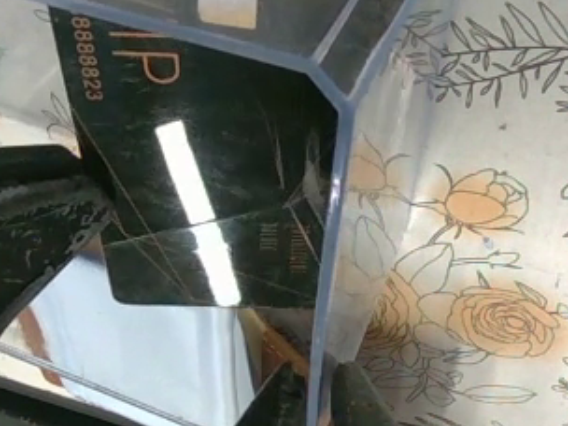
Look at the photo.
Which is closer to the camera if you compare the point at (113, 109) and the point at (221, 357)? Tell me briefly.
The point at (113, 109), by the look of it.
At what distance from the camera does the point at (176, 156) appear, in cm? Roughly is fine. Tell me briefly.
Maybe 14 centimetres.
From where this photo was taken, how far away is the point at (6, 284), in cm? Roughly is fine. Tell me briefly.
14 centimetres from the camera.
